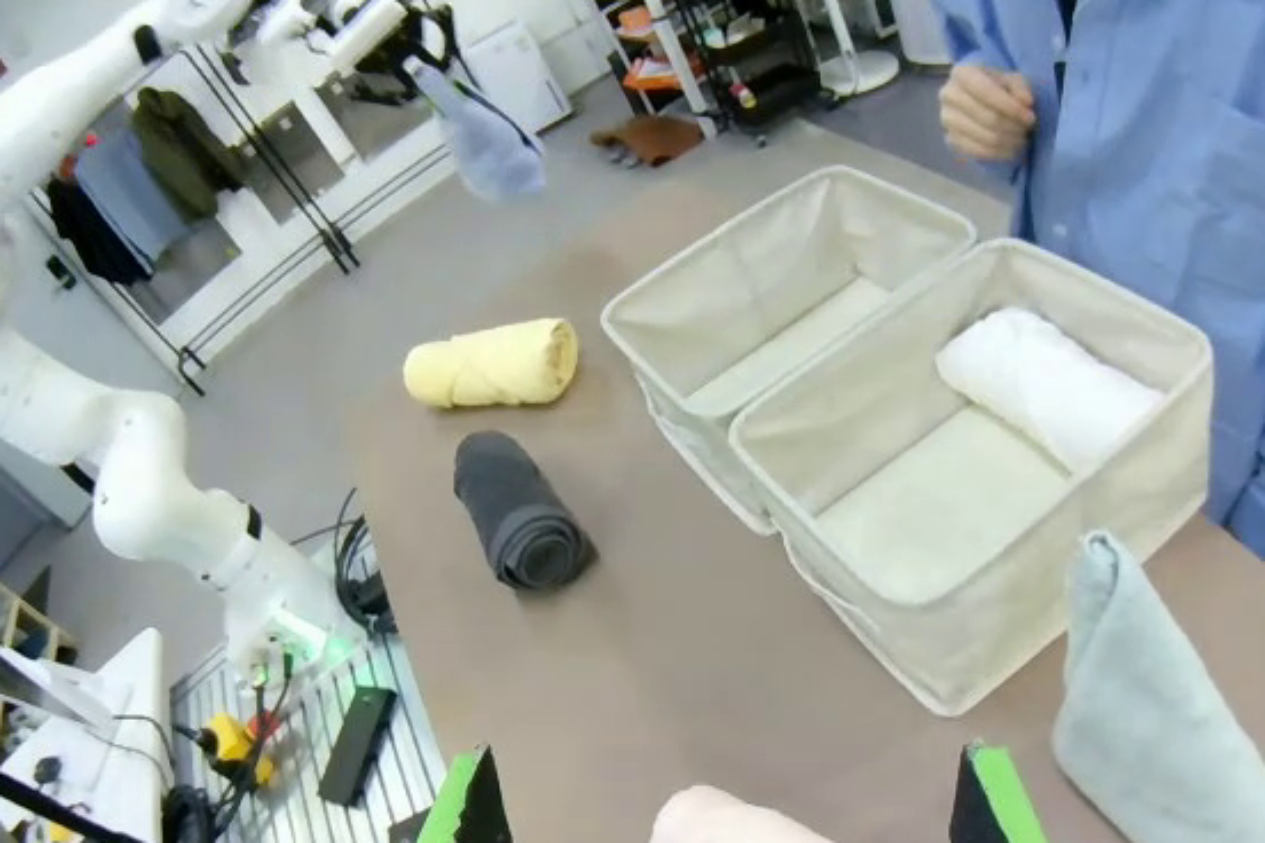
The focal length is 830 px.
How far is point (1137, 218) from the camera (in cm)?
53.9
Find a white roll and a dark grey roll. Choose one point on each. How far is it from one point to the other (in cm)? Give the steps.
White roll: pixel (1014, 363), depth ≈ 59.5 cm
Dark grey roll: pixel (535, 546), depth ≈ 69.2 cm
Gap across the image ≈ 40.3 cm
Depth gap = 69.2 - 59.5 = 9.7 cm
Total distance = √(gap across the image² + depth gap²) = √(40.3² + 9.7²) = 41.5 cm
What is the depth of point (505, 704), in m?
0.689
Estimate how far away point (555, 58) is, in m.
3.859
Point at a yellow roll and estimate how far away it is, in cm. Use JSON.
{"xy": [509, 365], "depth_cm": 87.9}
